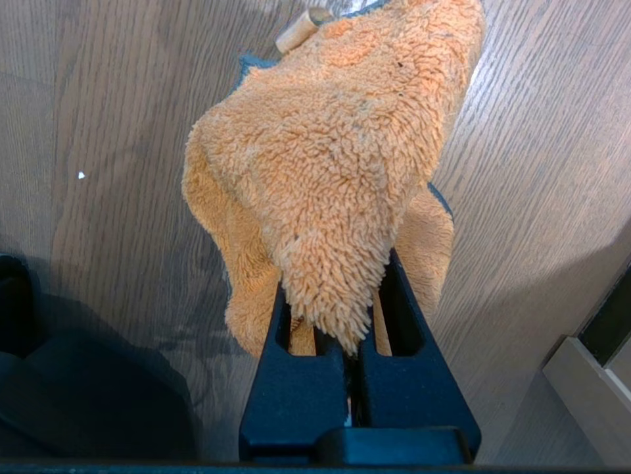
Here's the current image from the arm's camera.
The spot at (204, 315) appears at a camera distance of 498 millimetres.
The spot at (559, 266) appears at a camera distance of 449 millimetres.
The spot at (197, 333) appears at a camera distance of 510 millimetres.
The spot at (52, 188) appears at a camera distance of 440 millimetres.
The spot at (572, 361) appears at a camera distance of 466 millimetres.
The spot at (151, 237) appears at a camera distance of 457 millimetres.
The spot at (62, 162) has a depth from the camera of 426 millimetres.
